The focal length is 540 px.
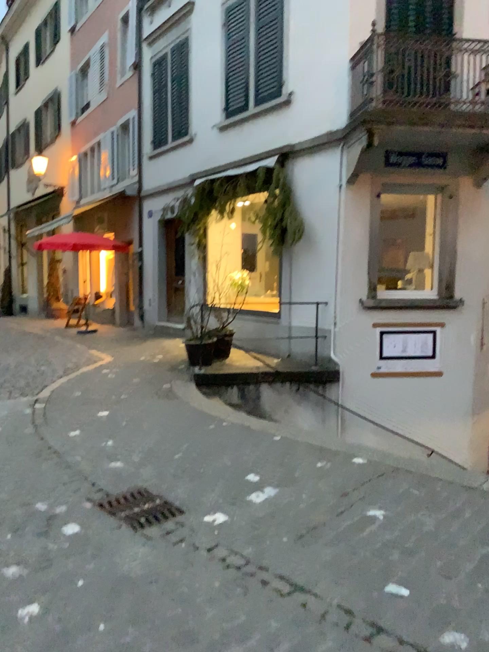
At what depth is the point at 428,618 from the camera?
7.27 ft

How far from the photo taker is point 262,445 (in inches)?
168

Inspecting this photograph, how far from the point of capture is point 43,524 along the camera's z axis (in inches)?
119

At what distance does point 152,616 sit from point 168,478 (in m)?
1.50

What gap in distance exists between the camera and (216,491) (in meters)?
3.50

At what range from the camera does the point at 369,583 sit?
2461mm

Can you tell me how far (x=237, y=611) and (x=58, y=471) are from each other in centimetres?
201

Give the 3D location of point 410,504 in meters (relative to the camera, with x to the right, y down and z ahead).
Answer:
(1.00, 1.11, 3.22)

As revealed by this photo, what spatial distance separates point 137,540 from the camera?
2.89 meters

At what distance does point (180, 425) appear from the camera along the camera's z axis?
475 centimetres

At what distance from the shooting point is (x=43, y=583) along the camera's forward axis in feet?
8.00

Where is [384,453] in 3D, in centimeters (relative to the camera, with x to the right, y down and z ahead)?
(107, 102, 408)

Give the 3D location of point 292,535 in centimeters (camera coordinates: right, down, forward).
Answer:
(27, 117, 292)

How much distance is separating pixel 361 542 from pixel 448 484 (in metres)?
1.00

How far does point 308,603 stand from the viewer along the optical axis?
7.64ft
